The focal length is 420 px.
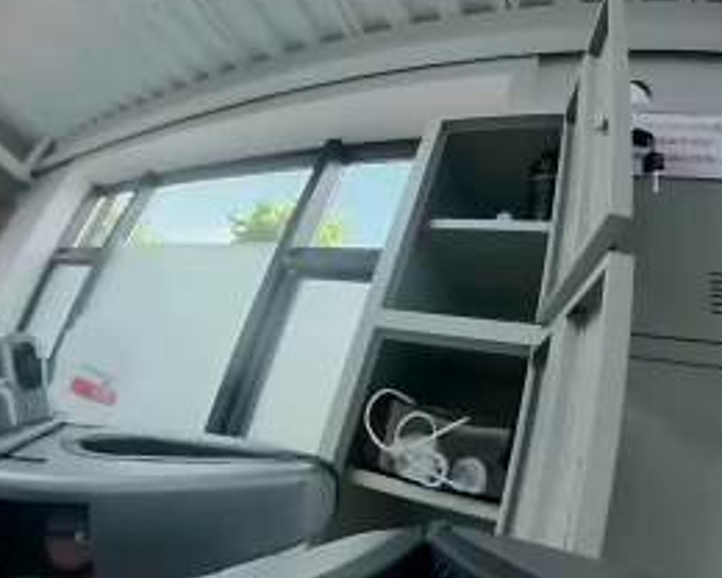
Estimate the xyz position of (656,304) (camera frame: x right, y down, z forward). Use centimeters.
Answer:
(37.3, 1.6, 45.2)

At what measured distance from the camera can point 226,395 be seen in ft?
5.234

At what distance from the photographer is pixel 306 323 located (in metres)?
1.676

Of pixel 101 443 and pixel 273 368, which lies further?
pixel 273 368

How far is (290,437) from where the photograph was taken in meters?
1.470

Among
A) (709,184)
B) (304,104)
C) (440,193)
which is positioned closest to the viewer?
(709,184)

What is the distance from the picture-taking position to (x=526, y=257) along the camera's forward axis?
0.722 metres

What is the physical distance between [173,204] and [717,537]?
304.0 centimetres

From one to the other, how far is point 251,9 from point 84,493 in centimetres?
230.3

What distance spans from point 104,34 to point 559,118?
2.768 metres

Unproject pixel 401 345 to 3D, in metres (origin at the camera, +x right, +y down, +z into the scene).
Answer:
(0.066, 0.094, 0.689)

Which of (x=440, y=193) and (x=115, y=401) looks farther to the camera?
(x=115, y=401)

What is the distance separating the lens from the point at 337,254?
5.612 feet

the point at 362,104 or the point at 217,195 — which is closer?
the point at 362,104

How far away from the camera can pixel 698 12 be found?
3.493ft

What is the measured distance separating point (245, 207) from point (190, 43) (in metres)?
0.982

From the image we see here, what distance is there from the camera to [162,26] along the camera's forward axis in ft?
6.823

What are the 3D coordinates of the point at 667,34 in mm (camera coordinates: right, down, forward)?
(1034, -921, 1113)

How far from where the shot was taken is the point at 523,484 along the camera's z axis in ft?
1.417

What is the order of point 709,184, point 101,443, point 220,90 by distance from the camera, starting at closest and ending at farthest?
point 101,443, point 709,184, point 220,90

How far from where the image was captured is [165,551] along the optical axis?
0.104m

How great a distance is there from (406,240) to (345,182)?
1.431 meters

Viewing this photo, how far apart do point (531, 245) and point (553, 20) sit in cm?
120.6
